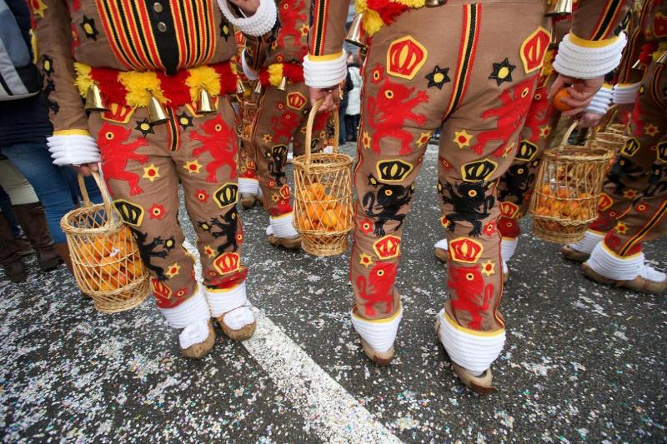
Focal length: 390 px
1. How long is the wicker basket at (323,197) at its longest point? Use a full sentence.
The maximum extent of the wicker basket at (323,197) is roughly 0.54 metres.
2. From the camera's point of view, is the wicker basket at (323,197) or the white ruffled cuff at (588,58) farther away? Use a full sentence.
Between the wicker basket at (323,197) and the white ruffled cuff at (588,58), the one that lies farther from the camera is the wicker basket.
3. I need the length of the white ruffled cuff at (588,58). Use a full sentence.
The estimated length of the white ruffled cuff at (588,58) is 0.17 metres.
4. In this image, is the brown boot at (37,233) narrower than 0.05 metres?
No.
5. will need to grip the wicker basket at (323,197), how wide is it
Tell me briefly.
The wicker basket at (323,197) is roughly 0.20 metres across.
